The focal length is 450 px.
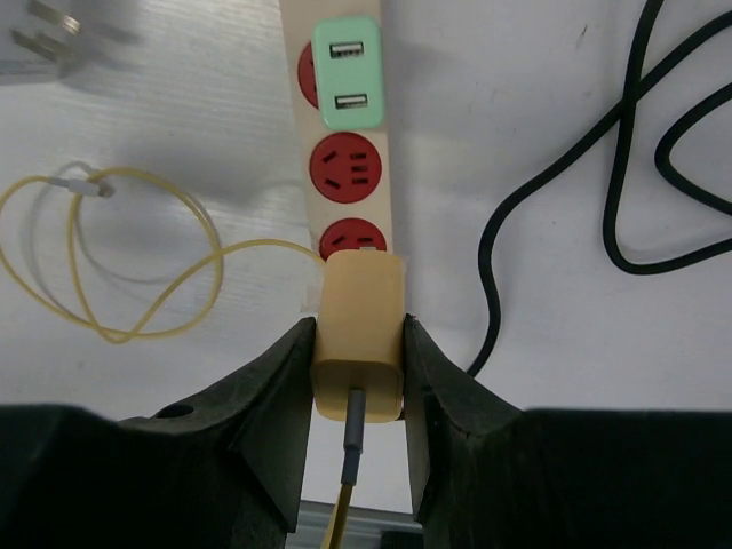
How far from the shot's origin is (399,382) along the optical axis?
0.091 meters

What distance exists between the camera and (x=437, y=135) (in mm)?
251

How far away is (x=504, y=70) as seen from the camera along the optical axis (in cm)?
23.7

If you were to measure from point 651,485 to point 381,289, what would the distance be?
0.349 ft

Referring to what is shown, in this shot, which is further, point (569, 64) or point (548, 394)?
point (548, 394)

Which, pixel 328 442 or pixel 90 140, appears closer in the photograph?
pixel 328 442

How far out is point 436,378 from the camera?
0.093 meters

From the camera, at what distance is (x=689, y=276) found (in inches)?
11.31

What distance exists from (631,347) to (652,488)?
0.323 m

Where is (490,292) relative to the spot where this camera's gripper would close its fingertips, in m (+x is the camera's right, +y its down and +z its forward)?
(0.071, -0.007, 0.109)

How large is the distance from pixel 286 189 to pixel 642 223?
216mm

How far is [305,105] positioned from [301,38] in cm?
3.0

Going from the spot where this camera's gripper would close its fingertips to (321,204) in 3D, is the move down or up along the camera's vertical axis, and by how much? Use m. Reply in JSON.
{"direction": "up", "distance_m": 0.055}

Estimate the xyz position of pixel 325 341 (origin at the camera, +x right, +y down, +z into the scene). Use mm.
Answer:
(-14, 19, 125)

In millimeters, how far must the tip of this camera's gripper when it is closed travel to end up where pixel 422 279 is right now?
145

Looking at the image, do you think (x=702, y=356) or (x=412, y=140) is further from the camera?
(x=702, y=356)

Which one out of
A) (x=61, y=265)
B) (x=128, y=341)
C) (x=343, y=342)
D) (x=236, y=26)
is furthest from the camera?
(x=128, y=341)

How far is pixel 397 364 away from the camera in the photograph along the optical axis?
128mm

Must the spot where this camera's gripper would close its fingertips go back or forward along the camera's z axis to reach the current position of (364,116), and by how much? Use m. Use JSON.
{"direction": "forward", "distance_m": 0.026}

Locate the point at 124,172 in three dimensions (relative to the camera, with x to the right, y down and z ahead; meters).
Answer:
(-0.147, -0.059, 0.261)

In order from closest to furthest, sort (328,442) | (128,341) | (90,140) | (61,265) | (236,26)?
(328,442) < (236,26) < (90,140) < (61,265) < (128,341)

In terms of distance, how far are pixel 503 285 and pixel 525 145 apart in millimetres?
88

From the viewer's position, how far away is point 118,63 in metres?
0.237

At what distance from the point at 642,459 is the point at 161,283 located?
11.97 inches

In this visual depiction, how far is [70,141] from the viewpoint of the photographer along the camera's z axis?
25.4cm

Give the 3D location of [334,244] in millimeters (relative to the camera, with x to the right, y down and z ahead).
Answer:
(-22, -15, 247)

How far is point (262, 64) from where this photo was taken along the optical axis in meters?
0.237
